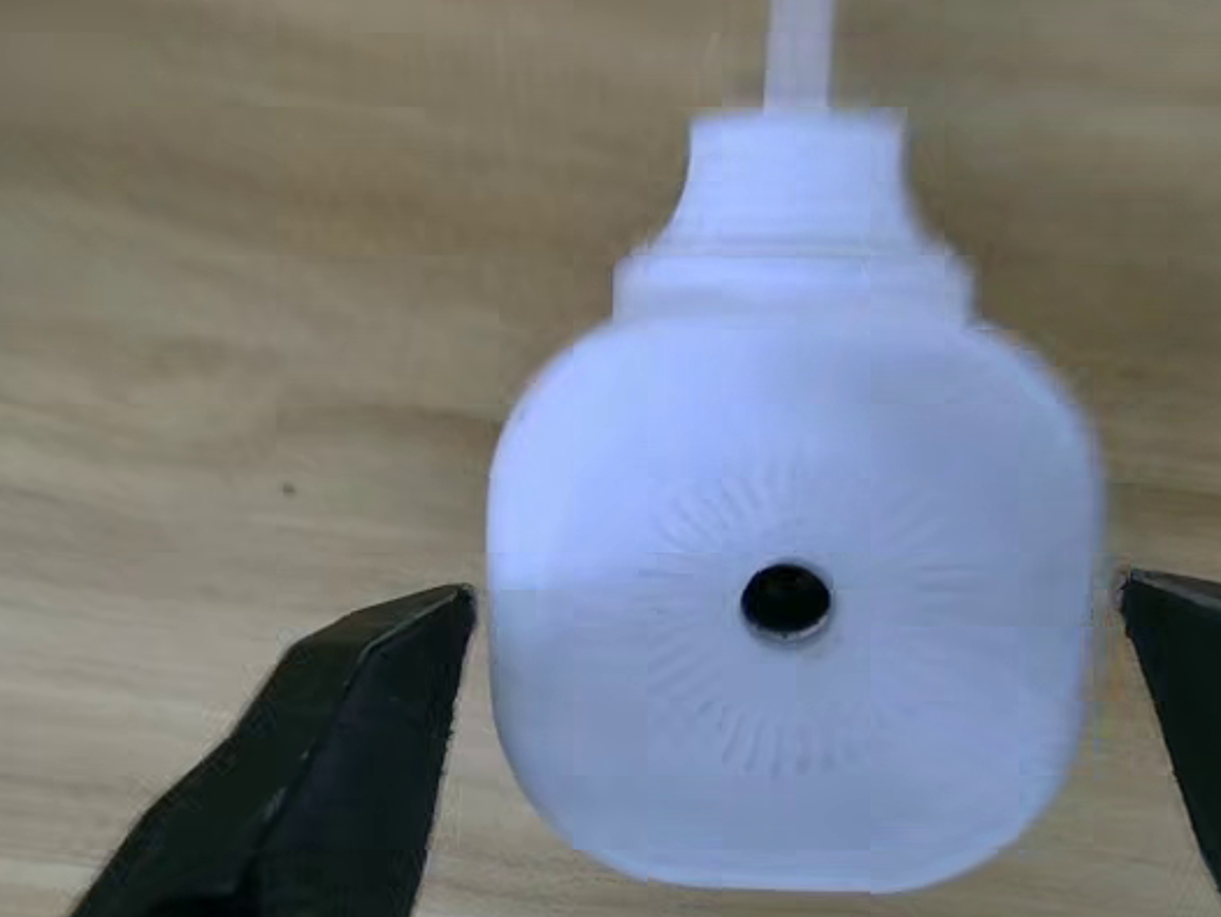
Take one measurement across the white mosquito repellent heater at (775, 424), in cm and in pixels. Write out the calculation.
True size ≈ 5.5 cm
Edge pixels: (509, 424), (1082, 424)
Size in the image = 1082 - 509 = 573 px
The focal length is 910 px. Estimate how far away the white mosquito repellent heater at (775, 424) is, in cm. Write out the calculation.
Depth = focal length × true size / size in the image = 910 × 5.5 / 573 = 8.7 cm
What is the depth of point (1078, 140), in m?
0.102
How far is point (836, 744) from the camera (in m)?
0.087
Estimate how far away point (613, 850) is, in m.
0.096
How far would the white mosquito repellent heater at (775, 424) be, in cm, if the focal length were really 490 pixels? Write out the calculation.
Depth = focal length × true size / size in the image = 490 × 5.5 / 573 = 4.7 cm
